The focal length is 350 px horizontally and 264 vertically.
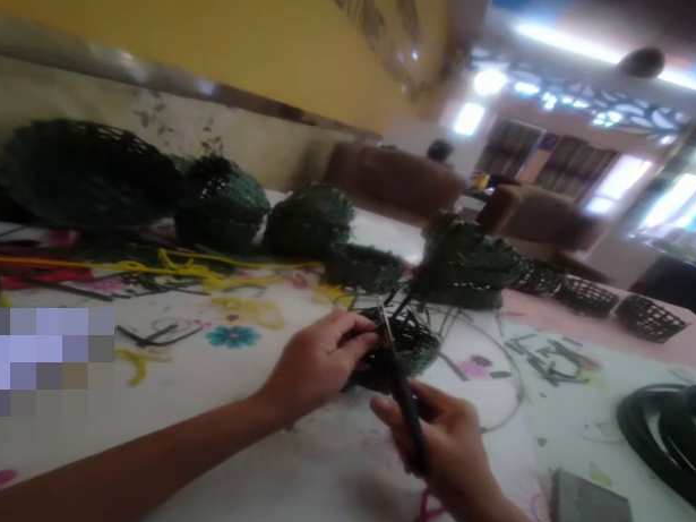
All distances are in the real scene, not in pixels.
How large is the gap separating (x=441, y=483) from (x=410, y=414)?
0.061 meters

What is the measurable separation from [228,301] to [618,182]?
22.833 ft

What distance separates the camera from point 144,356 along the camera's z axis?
0.418m

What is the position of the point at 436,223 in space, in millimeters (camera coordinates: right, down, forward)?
(165, -90, 632)

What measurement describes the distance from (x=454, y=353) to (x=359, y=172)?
153.1cm

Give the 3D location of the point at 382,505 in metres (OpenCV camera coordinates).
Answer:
(0.029, 0.276, 0.275)

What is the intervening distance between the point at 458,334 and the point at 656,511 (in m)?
0.376

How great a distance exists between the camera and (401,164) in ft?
5.707

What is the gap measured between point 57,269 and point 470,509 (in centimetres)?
63.5

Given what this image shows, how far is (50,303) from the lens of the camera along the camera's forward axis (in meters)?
0.492

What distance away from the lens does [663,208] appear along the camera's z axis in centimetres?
533.6

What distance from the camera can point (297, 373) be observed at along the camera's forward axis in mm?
270

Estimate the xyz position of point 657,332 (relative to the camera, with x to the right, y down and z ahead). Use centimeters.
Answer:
(76.3, 23.1, 73.1)

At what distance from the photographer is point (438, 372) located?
0.474m

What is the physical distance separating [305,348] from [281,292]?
13.75 inches

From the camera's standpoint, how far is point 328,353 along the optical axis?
0.942 ft

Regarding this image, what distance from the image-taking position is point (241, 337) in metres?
0.485

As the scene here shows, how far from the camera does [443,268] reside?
2.067ft
